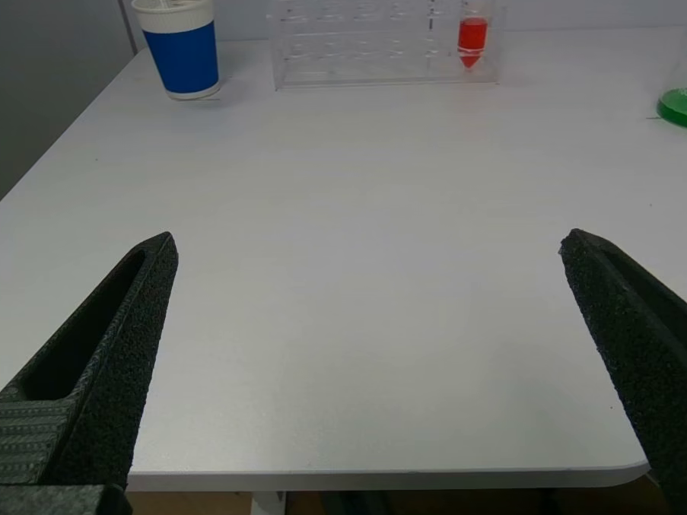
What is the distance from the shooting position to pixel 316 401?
24.2cm

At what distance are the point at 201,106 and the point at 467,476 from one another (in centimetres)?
44.4

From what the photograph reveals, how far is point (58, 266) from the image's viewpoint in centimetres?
32.5

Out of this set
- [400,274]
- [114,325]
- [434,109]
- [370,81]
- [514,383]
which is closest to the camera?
[114,325]

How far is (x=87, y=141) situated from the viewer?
462 millimetres

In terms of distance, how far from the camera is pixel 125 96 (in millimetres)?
540

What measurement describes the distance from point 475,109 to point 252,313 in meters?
0.318

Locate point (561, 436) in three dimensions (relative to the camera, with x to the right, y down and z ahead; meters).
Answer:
(0.099, 0.081, 0.223)

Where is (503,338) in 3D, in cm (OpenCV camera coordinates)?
(8.6, 4.3, 26.5)

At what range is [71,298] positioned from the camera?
30.2 cm

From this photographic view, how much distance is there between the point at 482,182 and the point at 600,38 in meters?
0.398

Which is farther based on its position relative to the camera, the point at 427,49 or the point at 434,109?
the point at 427,49

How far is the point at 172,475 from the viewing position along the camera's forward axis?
21.8cm

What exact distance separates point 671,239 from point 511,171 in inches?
4.74

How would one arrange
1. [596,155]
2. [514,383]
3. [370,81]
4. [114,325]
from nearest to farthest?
[114,325] → [514,383] → [596,155] → [370,81]

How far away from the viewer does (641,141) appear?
0.418 metres

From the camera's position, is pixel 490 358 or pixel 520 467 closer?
pixel 520 467

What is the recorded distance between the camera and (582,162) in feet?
1.299

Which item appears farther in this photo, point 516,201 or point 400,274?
point 516,201

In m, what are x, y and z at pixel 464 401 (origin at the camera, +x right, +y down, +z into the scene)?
(0.059, 0.070, 0.239)

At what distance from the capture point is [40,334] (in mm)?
280

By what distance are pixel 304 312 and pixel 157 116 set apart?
32.3 centimetres

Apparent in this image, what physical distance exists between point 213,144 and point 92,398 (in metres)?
0.397
